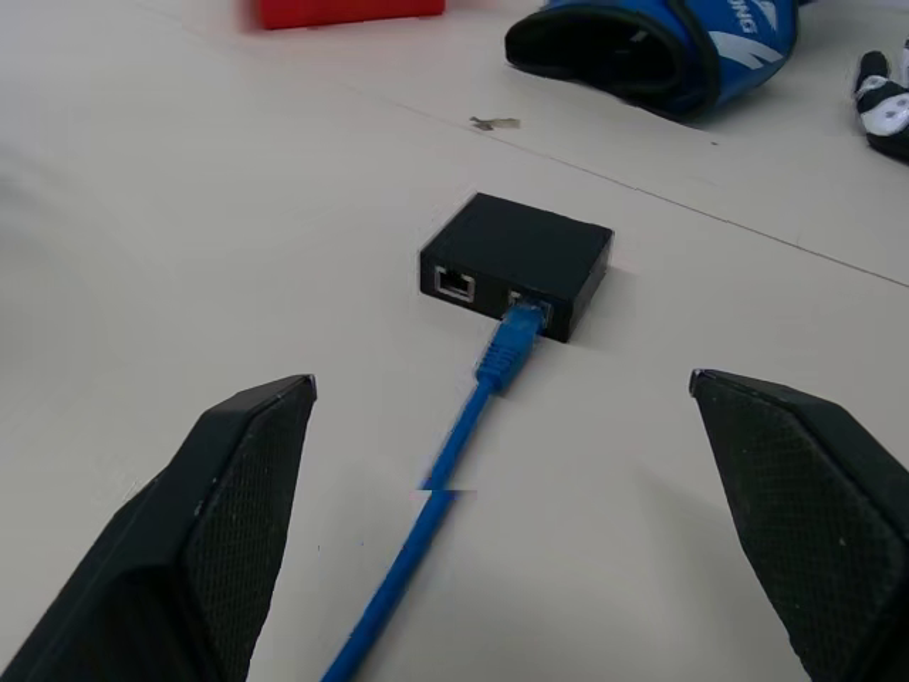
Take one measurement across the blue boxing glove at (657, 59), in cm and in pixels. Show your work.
Actual span: about 15.3 cm
Edges: (509, 59), (786, 59)
Span in the image = 786 - 509 = 277 px
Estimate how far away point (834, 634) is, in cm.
6.5
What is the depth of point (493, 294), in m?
0.184
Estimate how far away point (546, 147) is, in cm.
28.0
